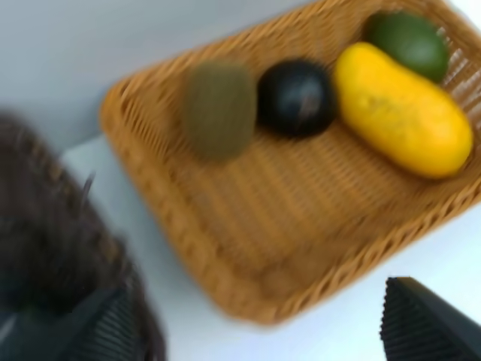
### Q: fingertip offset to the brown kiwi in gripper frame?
1.9 cm left, then 0.0 cm up, then 21.9 cm forward.

